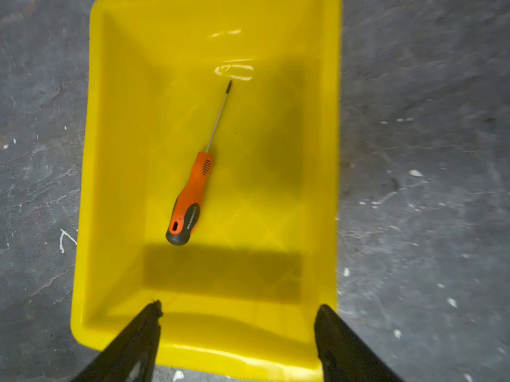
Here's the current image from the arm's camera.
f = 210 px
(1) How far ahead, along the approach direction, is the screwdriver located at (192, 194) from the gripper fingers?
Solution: About 11.5 centimeters along the axis.
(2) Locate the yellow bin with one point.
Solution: (84, 199)
